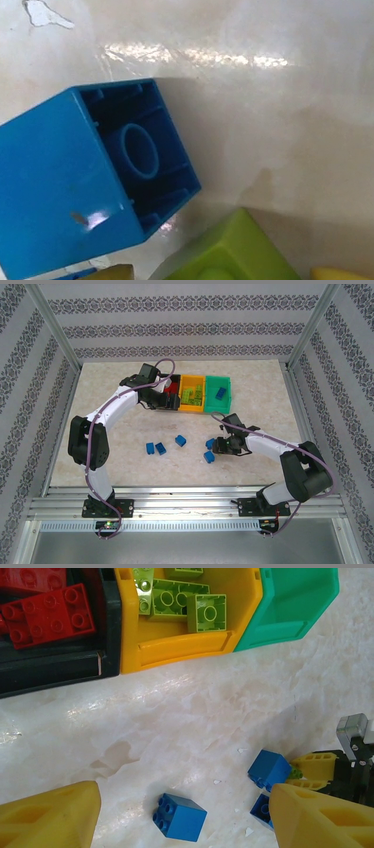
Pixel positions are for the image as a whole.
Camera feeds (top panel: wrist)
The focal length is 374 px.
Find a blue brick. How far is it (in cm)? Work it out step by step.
Position in the image: (71, 179)
Endpoints: (42, 103), (114, 251)
Apparent size = sqrt((114 - 42)^2 + (251 - 103)^2) = 165 px
Real size: about 3.1 cm
Depth = focal length * real size / apparent size = 374 * 3.1 / 165 = 7.0 cm
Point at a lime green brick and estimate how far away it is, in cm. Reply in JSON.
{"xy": [228, 258], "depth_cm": 7.9}
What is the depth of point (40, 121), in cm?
7.0
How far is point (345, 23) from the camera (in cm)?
7.9
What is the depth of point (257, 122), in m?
0.09
